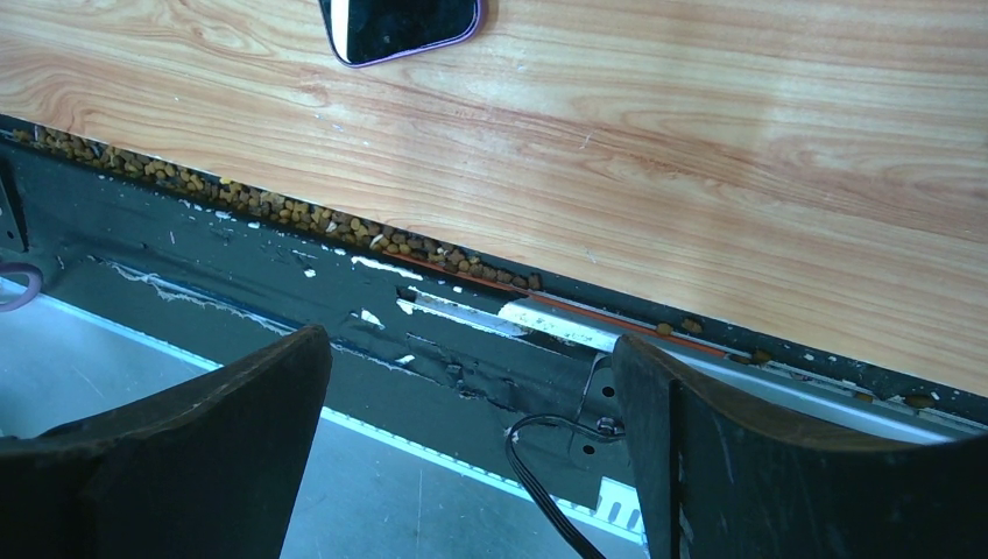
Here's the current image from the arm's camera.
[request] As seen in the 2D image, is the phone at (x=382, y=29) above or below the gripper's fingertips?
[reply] Above.
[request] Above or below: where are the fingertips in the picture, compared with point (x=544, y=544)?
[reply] Above.
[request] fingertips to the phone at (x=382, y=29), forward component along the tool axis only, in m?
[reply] About 0.126 m.
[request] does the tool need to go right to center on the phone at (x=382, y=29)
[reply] No.
